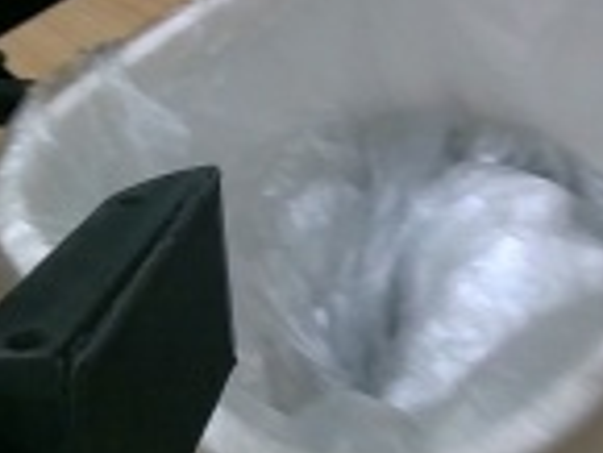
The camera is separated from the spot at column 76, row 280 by 0.08m.
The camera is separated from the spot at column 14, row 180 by 0.18m.
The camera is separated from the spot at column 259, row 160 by 0.21m.
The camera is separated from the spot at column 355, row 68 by 0.21m.
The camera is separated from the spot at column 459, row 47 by 0.21m.
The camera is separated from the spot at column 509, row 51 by 0.20m.
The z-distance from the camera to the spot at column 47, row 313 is 0.07m.
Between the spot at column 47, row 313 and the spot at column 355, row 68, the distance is 0.15m.
